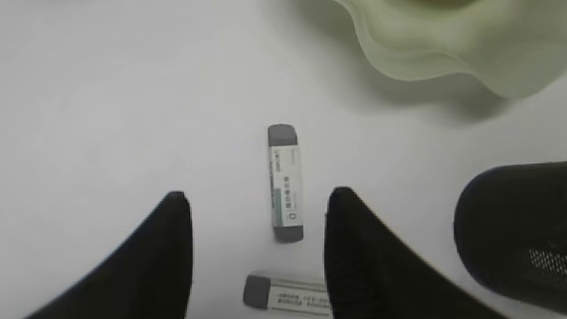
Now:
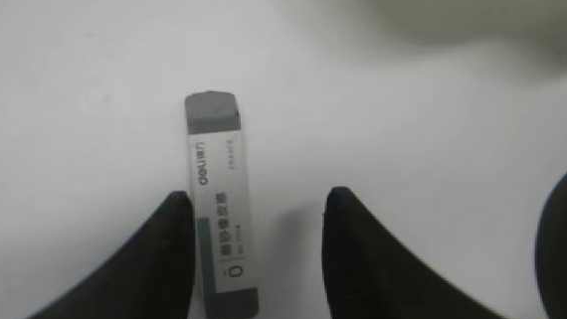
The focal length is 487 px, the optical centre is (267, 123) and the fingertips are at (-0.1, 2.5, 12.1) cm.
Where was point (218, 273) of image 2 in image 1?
[283, 216]
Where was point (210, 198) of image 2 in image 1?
[281, 178]
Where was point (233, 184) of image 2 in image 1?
[293, 172]
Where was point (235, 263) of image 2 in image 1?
[292, 212]
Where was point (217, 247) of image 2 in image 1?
[284, 203]
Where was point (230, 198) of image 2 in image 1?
[291, 179]
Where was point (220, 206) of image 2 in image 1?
[286, 183]
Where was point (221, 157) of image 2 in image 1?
[288, 158]
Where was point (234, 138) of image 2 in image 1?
[294, 149]
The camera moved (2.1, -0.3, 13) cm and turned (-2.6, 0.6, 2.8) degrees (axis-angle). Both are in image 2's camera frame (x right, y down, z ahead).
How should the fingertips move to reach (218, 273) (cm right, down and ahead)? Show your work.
Same point in image 1: (283, 216)
Lens distortion: small
With the camera's turn undone = (283, 216) rotated by (2.6, -0.6, -2.8) degrees = (282, 192)
Disparity in y = 192 − 273 = -81 px
Pixels from centre = 192 − 123 = 69 px
Depth = (focal length × move down − pixels from centre × move ahead) / disparity = (487 × (-0.3) − 69 × 13) / (-81) = (-146.1 − 897) / (-81) = -1043.1 / (-81) = 12.9 cm
Right of the camera = (x − centre x) × depth / focal length = (218 − 267) × 12.9 / 487 = -1.3 cm
Down from the camera = (y − centre y) × depth / focal length = (273 − 123) × 12.9 / 487 = 4.0 cm
Offset = (right, down, depth) − fingertips = (-1.3, 4.0, 12.9) − (-0.1, 2.5, 12.1) = (-1.2, 1.5, 0.8) cm
Between the fingers? maybe
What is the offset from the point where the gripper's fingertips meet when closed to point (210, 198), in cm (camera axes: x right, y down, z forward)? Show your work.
Same point in image 1: (281, 178)
Lens distortion: small
With the camera's turn undone = (281, 178) rotated by (2.6, -0.6, -2.8) degrees = (278, 155)
Disparity in x = 278 − 210 = 68 px
Pixels from centre = 278 − 267 = 11 px
Depth = (focal length × move right − pixels from centre × move ahead) / disparity = (487 × 2.1 − 11 × 13) / 68 = (1022.7 − 143) / 68 = 879.7 / 68 = 12.9 cm
Right of the camera = (x − centre x) × depth / focal length = (210 − 267) × 12.9 / 487 = -1.5 cm
Down from the camera = (y − centre y) × depth / focal length = (198 − 123) × 12.9 / 487 = 2.0 cm
Offset = (right, down, depth) − fingertips = (-1.5, 2.0, 12.9) − (-0.1, 2.5, 12.1) = (-1.4, -0.5, 0.8) cm
Between the fingers? maybe
